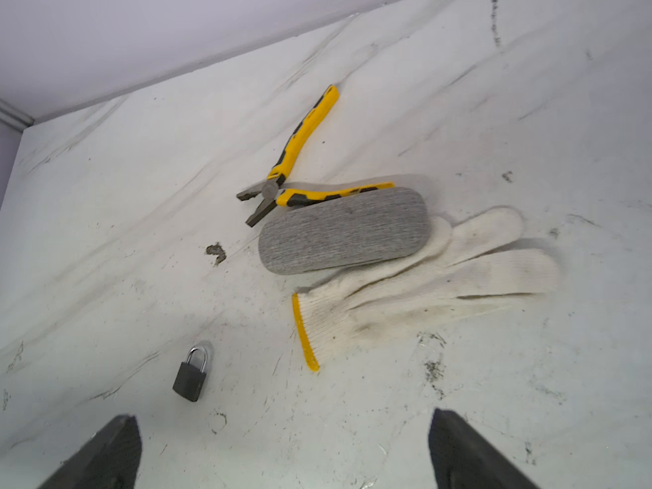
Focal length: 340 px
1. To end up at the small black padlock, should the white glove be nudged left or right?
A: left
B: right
A
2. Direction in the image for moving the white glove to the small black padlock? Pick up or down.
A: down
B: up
A
